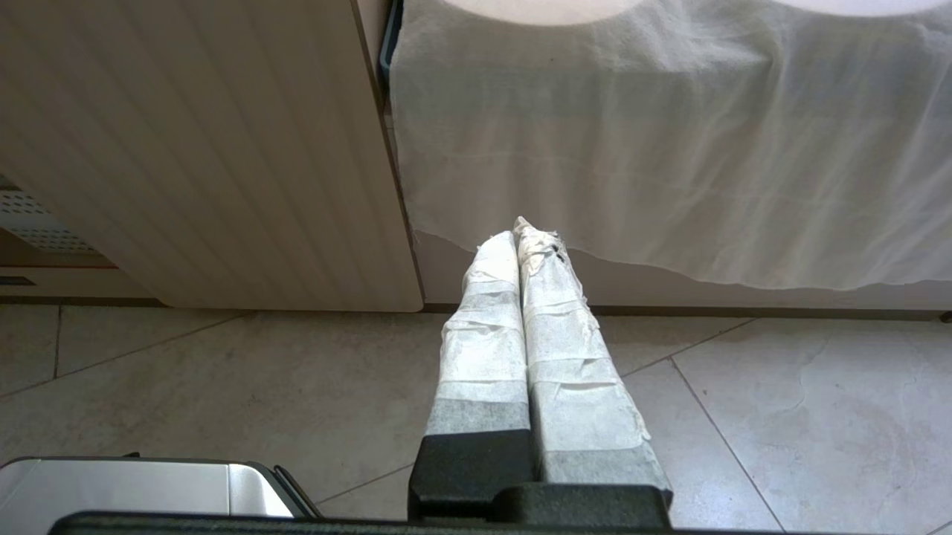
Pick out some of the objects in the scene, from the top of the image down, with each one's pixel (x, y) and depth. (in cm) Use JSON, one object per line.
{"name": "beige cabinet door", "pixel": [219, 153], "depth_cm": 45.5}
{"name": "white perforated basket", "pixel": [21, 215], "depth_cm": 67.2}

